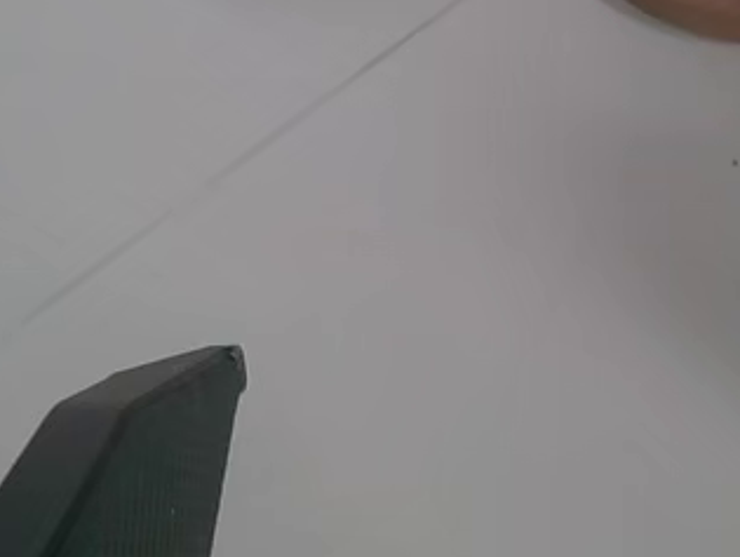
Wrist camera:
Prompt: Is the surface at column 273, row 55 or is the surface at column 703, row 325 the farther one from the camera?
Response: The surface at column 273, row 55.

Prompt: What's the distance from my viewpoint to the surface at column 496, row 226?
Response: 25.2 centimeters.

Prompt: Is the camera closer to the surface at column 146, row 292 than to the surface at column 167, row 461? True or false?
Response: False.

Prompt: I want to know how far the surface at column 85, row 250 is from the camera.
Response: 29.3 centimeters.

Prompt: camera to the surface at column 454, row 102 distance pls
Response: 27.9 centimeters.

Prompt: How distant is the surface at column 146, row 292 from the surface at column 167, row 461?
Response: 20.3 centimeters.

